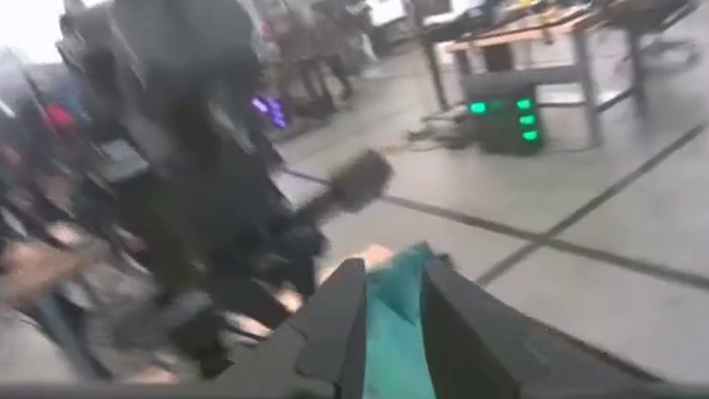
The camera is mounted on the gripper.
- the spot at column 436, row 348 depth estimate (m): 0.09
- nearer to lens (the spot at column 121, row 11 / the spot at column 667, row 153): spot at column 121, row 11
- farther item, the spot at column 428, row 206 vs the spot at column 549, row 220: spot at column 428, row 206
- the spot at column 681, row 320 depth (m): 1.55
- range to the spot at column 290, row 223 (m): 0.29
